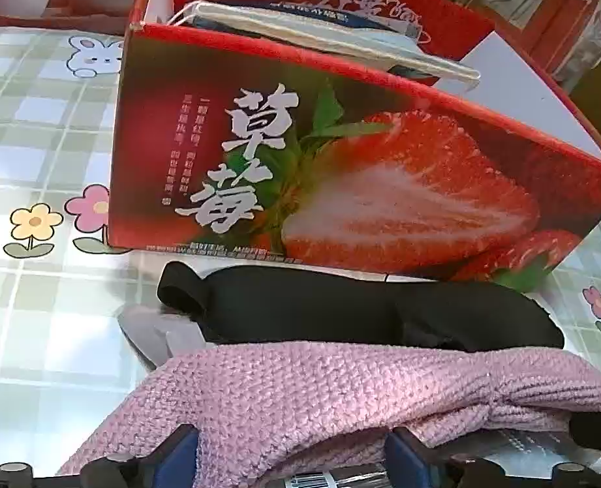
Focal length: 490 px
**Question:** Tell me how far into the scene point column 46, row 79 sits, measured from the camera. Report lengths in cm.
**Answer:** 32.9 cm.

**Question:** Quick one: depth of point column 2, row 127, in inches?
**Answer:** 11.0 in.

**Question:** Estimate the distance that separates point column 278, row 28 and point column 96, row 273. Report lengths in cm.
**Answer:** 15.2 cm.

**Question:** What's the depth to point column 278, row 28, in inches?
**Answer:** 9.0 in.

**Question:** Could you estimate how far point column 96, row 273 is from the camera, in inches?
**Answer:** 9.1 in.

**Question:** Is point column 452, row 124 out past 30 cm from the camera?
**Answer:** No.

